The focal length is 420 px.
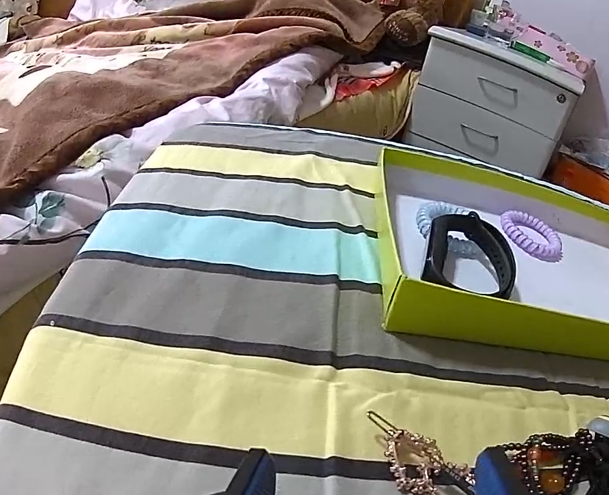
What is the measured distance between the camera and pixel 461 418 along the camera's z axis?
0.528 ft

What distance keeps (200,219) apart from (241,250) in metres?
0.04

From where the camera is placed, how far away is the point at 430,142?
1076 mm

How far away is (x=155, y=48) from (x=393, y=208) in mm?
958

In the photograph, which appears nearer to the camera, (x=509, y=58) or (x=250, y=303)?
(x=250, y=303)

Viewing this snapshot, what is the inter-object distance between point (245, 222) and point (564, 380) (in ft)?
0.68

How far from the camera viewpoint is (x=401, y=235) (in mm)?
263

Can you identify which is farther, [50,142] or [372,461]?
[50,142]

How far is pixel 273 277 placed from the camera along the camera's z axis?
220mm

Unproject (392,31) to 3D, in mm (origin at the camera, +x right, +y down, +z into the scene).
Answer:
(207, -603, 1027)

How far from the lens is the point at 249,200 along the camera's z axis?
0.28 m

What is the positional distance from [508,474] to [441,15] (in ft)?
4.36

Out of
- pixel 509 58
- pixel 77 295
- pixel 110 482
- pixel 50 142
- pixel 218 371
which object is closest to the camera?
pixel 110 482

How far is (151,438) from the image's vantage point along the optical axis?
142 millimetres

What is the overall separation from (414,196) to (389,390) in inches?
6.96

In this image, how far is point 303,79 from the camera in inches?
28.87

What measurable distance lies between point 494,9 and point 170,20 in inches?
38.37

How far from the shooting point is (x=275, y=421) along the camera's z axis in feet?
0.50

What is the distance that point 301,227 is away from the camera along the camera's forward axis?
10.24 inches

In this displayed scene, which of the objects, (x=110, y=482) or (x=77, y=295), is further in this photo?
(x=77, y=295)

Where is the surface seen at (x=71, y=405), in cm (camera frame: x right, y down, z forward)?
(-10.1, 5.8, 14.8)

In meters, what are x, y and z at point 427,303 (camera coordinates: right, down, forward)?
(0.056, 0.025, 0.184)

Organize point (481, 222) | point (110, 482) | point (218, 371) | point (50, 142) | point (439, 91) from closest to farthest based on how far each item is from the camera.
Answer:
point (110, 482)
point (218, 371)
point (481, 222)
point (50, 142)
point (439, 91)
